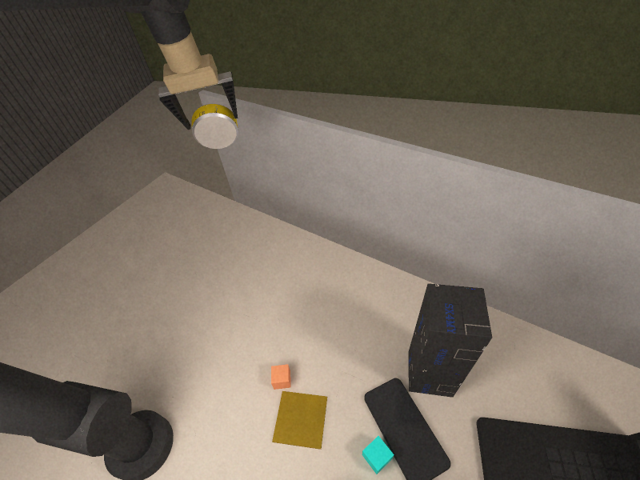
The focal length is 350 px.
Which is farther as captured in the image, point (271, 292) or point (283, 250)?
point (283, 250)

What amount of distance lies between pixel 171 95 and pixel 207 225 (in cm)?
36.8

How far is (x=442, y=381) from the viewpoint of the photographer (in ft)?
1.775

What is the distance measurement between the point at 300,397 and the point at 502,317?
409 millimetres

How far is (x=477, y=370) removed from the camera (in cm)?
61.3

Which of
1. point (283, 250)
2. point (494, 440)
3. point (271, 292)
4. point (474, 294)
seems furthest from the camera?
point (283, 250)

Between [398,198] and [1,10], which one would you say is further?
[398,198]

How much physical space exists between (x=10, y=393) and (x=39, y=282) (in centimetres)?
61.4

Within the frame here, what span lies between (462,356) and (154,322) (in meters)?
0.587

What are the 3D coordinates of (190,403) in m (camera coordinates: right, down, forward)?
(-0.224, 0.284, 0.609)

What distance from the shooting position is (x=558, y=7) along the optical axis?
1899 millimetres

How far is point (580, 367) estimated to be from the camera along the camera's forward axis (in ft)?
1.980

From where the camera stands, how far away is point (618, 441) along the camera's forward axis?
20.44 inches

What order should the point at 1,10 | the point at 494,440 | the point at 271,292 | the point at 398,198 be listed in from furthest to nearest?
the point at 398,198
the point at 271,292
the point at 494,440
the point at 1,10

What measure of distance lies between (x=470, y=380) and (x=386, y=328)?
0.167 meters

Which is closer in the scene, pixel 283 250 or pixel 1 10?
pixel 1 10

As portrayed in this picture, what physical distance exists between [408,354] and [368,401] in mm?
114

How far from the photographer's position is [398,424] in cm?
55.8

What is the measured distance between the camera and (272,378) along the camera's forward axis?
59.8cm

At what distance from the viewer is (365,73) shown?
2450mm

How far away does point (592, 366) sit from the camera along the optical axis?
1.979 ft

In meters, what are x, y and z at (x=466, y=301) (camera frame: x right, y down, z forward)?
(0.189, 0.079, 0.454)

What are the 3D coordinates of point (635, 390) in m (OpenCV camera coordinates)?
(0.516, 0.245, 0.574)
